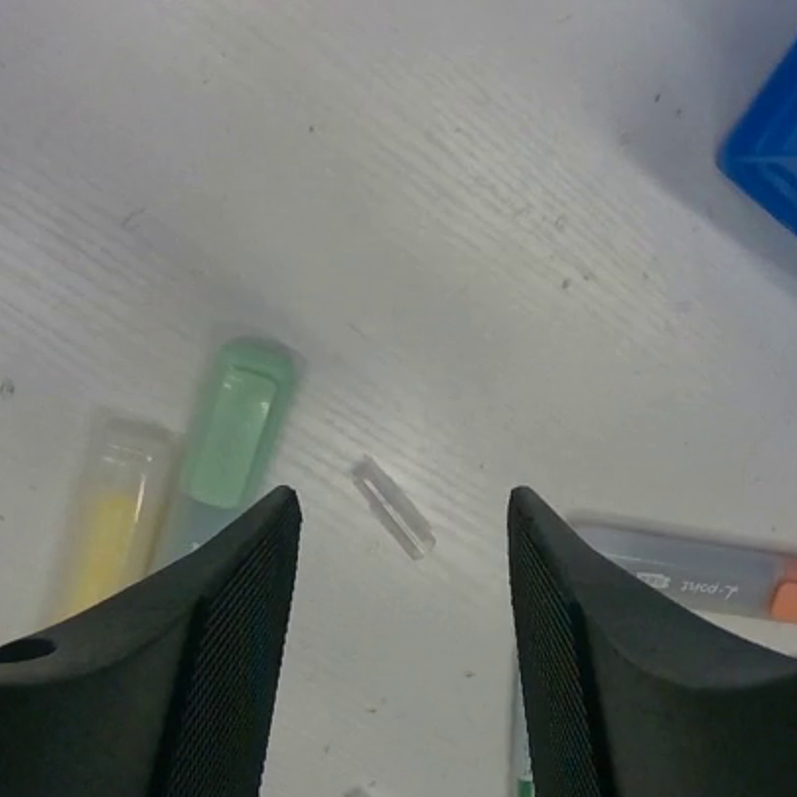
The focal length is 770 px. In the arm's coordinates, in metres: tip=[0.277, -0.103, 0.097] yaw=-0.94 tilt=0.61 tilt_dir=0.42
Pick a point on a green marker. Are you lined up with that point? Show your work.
Green marker: at (237, 421)
Where the gripper would land, going straight down: (363, 423)
Error right in the picture ~ -0.037 m
Error up in the picture ~ 0.006 m
Picture right, in the arm's axes = (cos(yaw), sin(yaw)) = (cos(-0.94), sin(-0.94)) = (0.590, -0.808)
Picture up, in the arm's axes = (-sin(yaw), cos(yaw)) = (0.808, 0.590)
Move = error right * picture right + error up * picture up = -0.037 * (0.590, -0.808) + 0.006 * (0.808, 0.590) = (-0.017, 0.033) m
Goal = tip + move = (0.277, -0.103) + (-0.017, 0.033) = (0.260, -0.070) m
Distance to move = sqrt((-0.017)**2 + 0.033**2) = 0.037 m
Lined up (within 0.02 m)? 0.037 >= 0.02, so no
